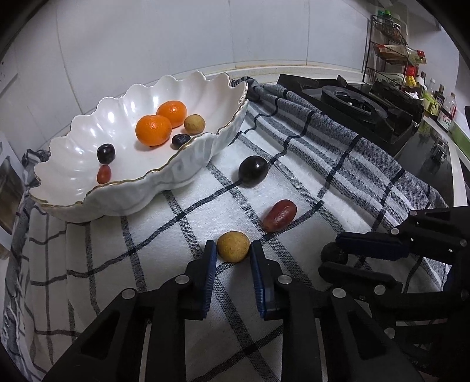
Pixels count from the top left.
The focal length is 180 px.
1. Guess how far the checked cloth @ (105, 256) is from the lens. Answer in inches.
~5.1 in
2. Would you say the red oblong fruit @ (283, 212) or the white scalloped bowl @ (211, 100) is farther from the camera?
the white scalloped bowl
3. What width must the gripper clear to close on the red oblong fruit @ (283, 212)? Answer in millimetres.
~18 mm
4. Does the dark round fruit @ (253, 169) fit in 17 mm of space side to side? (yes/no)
no
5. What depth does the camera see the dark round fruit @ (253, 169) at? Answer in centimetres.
~15.8 cm
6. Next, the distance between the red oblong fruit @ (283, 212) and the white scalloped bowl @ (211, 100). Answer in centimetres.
~19.5 cm
